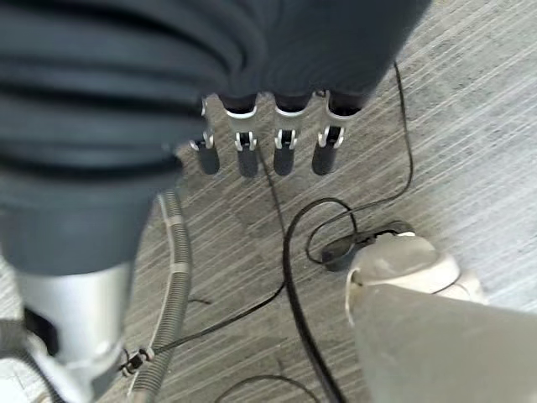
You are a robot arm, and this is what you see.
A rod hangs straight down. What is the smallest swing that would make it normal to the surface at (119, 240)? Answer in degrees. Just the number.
68
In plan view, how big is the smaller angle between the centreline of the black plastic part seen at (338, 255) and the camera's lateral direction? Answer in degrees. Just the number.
34
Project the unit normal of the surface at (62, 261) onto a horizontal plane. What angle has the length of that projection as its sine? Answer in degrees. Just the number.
48
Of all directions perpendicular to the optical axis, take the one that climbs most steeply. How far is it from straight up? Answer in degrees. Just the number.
80
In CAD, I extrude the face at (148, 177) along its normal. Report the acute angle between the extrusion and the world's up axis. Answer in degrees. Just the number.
52
